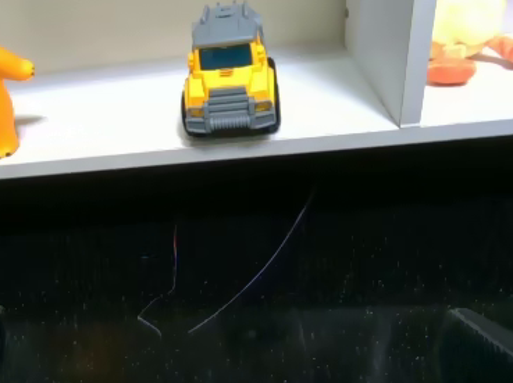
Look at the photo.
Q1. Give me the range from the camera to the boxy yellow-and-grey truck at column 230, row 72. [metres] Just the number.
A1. 0.269

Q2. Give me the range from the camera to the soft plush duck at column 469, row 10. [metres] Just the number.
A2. 0.308

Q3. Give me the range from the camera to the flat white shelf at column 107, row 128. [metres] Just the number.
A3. 0.338

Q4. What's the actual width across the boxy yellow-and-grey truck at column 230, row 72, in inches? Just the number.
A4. 2.2

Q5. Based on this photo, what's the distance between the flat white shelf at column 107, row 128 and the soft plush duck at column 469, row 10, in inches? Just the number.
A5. 10.5

